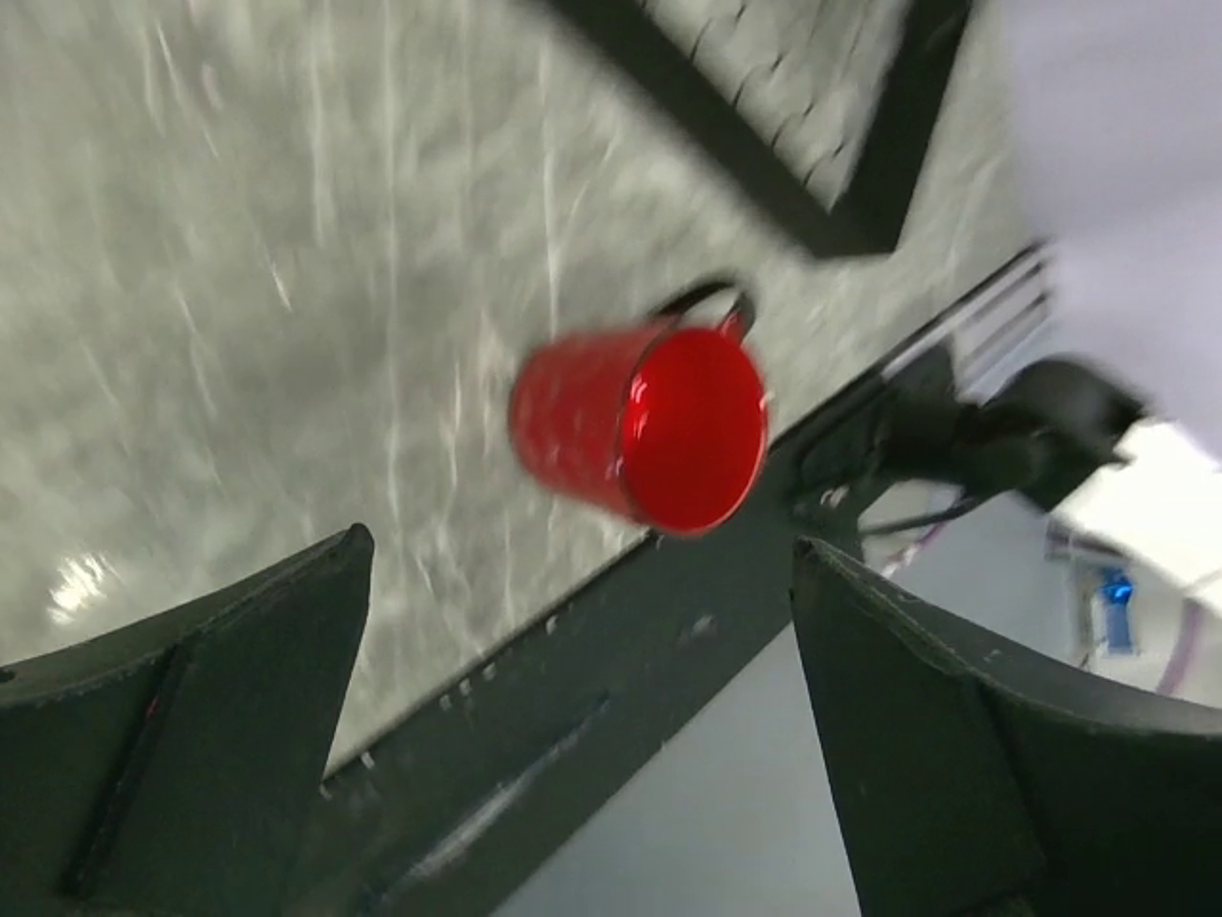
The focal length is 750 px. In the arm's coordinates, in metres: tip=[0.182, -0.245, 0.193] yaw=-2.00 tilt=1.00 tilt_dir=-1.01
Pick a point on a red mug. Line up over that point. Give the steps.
Red mug: at (663, 419)
Spot straight below the gripper: (294, 470)
Gap right in the image ≈ 0.166 m
Gap up in the image ≈ 0.017 m
Image right, in the arm's axes = (cos(yaw), sin(yaw)) = (cos(-2.00), sin(-2.00)) = (-0.416, -0.909)
Image up, in the arm's axes = (-sin(yaw), cos(yaw)) = (0.909, -0.416)
Move = gap right × image right + gap up × image up = 0.166 × (-0.416, -0.909) + 0.017 × (0.909, -0.416) = (-0.054, -0.158) m
Target = tip + move = (0.182, -0.245) + (-0.054, -0.158) = (0.128, -0.403) m
Length of the move = √((-0.054)² + (-0.158)²) = 0.167 m
Lined up before moving (within 0.02 m)? 0.167 ≥ 0.02, so no
